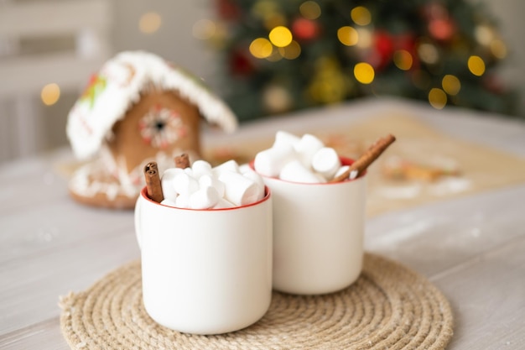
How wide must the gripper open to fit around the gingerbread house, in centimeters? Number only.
15.8

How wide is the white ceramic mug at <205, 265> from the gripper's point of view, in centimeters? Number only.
8.3

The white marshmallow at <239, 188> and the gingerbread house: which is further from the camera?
gingerbread house

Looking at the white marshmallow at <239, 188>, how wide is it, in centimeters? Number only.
1.9

